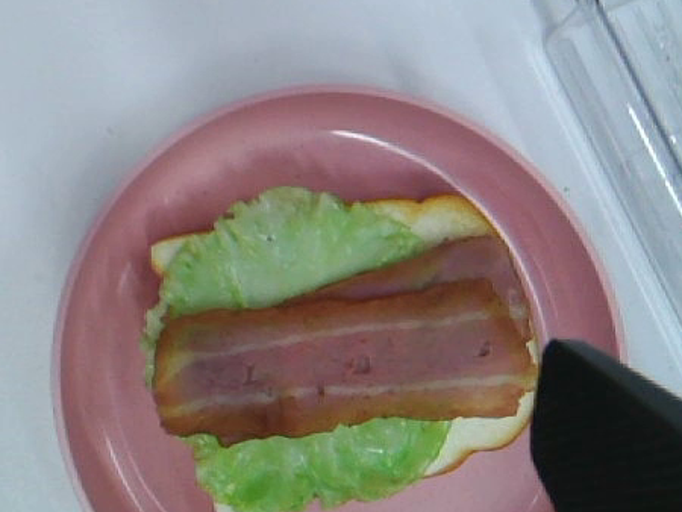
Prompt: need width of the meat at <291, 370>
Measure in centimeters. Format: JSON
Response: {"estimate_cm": 4.3}

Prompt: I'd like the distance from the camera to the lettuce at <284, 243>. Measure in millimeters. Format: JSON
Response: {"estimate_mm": 274}

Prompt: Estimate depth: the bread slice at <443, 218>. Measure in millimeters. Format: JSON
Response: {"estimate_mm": 285}

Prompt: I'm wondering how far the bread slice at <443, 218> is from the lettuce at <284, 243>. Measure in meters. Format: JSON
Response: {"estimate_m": 0.063}

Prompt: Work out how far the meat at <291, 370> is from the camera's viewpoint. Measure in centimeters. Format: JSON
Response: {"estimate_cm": 26.3}

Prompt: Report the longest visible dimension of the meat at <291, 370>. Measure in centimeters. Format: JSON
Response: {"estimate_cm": 13.4}

